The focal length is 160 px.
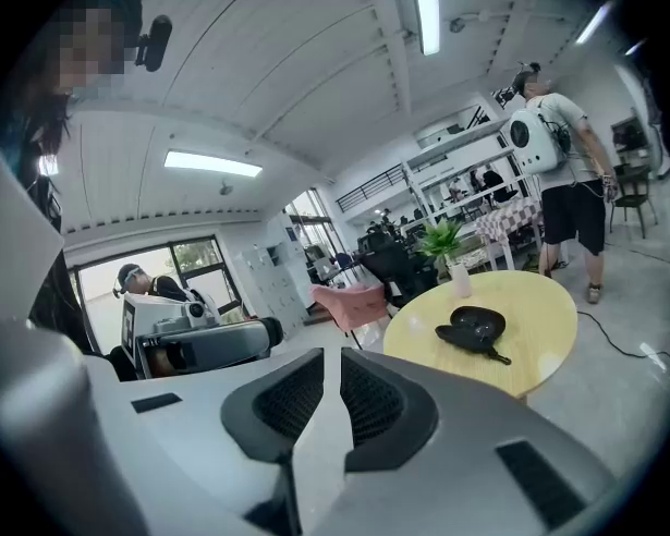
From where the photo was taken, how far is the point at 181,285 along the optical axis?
225.1 centimetres

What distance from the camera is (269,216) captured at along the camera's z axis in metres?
3.810

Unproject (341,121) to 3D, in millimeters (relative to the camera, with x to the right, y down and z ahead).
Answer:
(109, -2239, 2033)

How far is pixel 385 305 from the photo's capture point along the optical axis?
1.693 metres

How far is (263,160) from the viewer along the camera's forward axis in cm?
214.7

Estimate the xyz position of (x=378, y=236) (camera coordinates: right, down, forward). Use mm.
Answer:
(377, -268, 1390)

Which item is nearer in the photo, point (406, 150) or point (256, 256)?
point (256, 256)

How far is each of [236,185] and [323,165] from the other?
1.681m

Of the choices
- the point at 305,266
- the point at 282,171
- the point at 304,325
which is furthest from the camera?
the point at 305,266

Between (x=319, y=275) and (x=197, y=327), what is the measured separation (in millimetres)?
4124

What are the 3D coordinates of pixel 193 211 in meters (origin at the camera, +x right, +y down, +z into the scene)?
(-2.531, -1.010, 2.322)

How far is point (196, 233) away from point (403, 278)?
138.05 inches

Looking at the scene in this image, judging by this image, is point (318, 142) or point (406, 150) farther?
point (406, 150)

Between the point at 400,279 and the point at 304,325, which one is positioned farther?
the point at 304,325

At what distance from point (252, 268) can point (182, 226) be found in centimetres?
146.3

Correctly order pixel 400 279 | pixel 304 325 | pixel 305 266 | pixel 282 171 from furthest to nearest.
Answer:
pixel 305 266
pixel 304 325
pixel 282 171
pixel 400 279

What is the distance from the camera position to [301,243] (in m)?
4.926

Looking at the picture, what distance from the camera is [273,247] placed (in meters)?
3.378

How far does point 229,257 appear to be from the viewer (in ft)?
9.523

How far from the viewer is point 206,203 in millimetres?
2356

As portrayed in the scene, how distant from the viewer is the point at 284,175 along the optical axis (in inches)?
111.03

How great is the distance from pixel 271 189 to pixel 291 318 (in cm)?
265.2

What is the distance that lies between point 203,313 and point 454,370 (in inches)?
18.64
